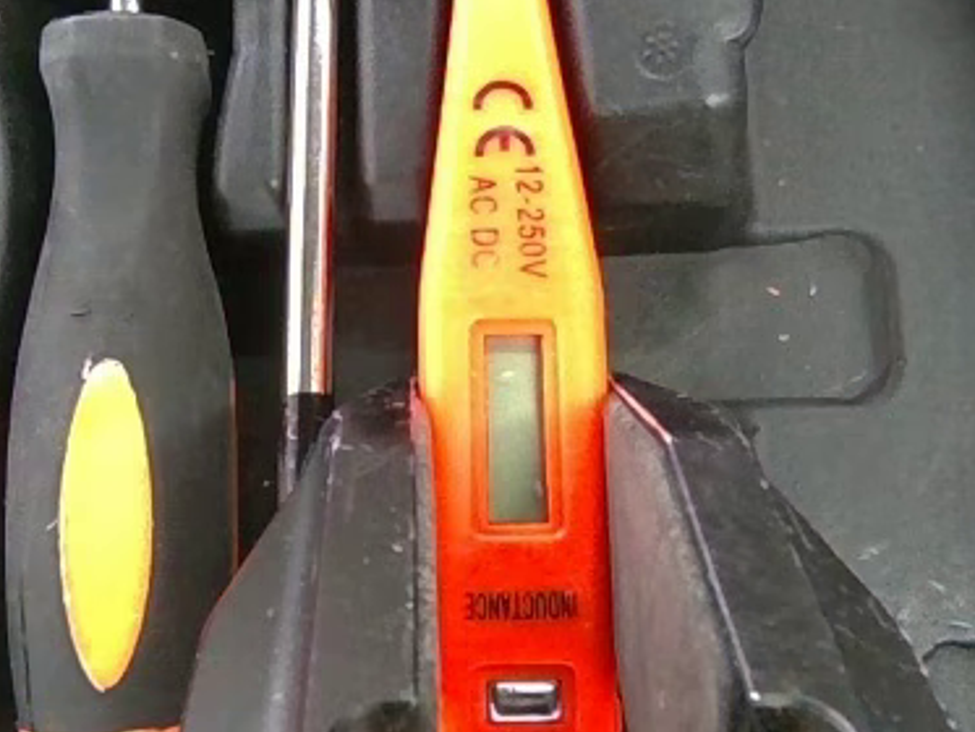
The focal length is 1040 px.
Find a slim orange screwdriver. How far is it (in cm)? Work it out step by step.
Location: (513, 254)
Edge pixels: (422, 410), (605, 402)
Apparent size = √((605 - 422)² + (410 - 402)²) = 183 px
True size ≈ 1.6 cm
Depth = focal length × true size / apparent size = 1040 × 1.6 / 183 = 9.1 cm
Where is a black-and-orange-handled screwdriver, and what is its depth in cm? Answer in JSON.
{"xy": [111, 511], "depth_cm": 9.6}
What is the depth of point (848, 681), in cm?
6.1
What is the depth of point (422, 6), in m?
0.104
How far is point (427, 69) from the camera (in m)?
0.103
